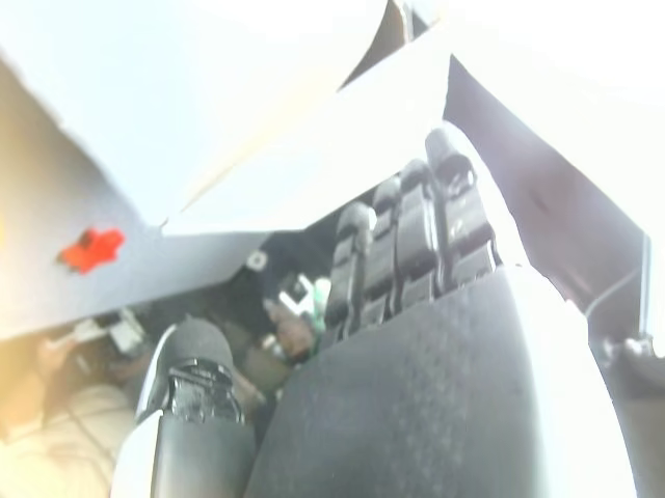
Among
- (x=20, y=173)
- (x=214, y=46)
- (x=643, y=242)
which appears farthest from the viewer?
(x=643, y=242)

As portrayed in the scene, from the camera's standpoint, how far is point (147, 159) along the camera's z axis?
0.447 feet

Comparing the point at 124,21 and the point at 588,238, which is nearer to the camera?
the point at 124,21

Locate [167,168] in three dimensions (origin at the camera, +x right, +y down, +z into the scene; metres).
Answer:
(-0.074, -0.038, 0.135)

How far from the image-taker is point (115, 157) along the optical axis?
5.49 inches

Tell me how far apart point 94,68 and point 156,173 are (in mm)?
53

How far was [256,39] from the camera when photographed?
0.406 feet

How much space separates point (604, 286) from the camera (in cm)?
41.7

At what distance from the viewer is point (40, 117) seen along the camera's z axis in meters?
0.236

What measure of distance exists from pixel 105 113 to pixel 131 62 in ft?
0.076

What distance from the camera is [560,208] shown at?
1.413 feet

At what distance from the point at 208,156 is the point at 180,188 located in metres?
0.018

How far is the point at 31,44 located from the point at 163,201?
0.321ft

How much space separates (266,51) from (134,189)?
7.6 cm

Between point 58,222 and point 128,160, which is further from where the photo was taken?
point 58,222

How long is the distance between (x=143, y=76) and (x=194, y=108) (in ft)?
0.088

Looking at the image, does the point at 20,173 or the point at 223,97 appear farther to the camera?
the point at 20,173

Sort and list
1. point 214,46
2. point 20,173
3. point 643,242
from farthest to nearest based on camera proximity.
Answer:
point 643,242 → point 20,173 → point 214,46

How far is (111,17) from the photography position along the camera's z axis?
13.4 cm

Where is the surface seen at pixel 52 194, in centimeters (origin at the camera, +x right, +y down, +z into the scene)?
(-26.5, -6.2, 29.4)

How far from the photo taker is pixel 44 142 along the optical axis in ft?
0.827

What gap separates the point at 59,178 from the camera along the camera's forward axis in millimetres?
287

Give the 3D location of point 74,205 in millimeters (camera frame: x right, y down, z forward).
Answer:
(-269, -57, 323)
